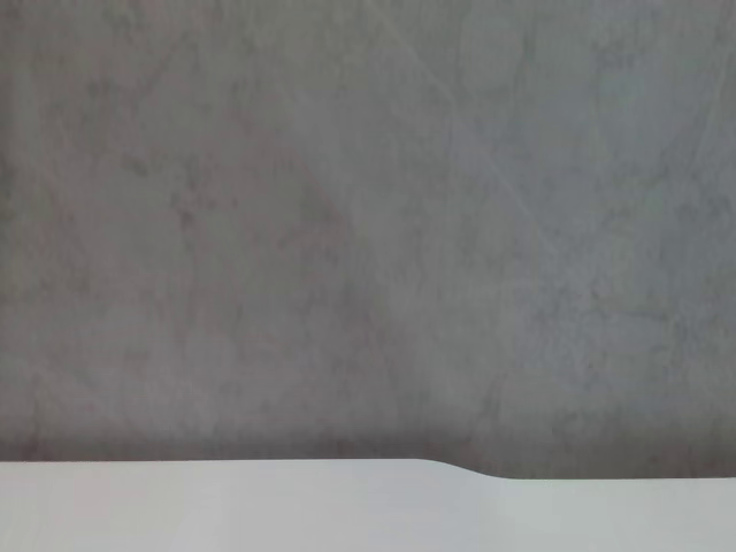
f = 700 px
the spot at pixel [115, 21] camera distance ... 39.0cm.
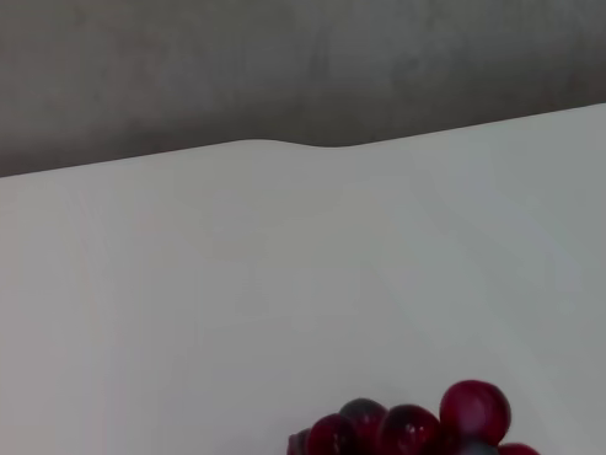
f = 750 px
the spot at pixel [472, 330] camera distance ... 31.1cm.
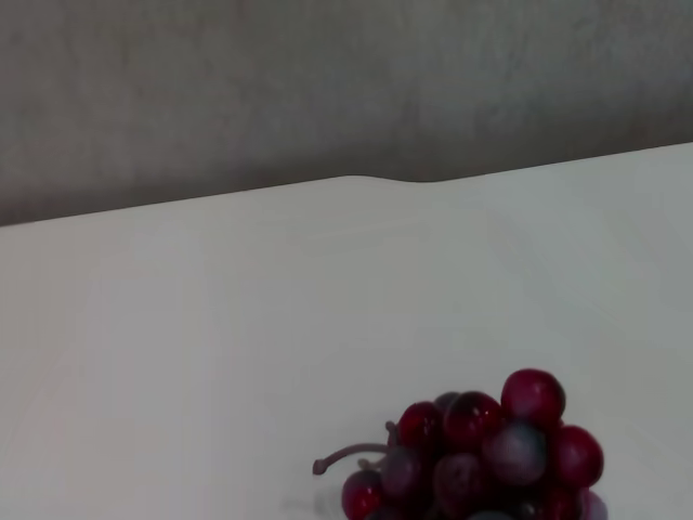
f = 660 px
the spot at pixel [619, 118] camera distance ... 46.0cm.
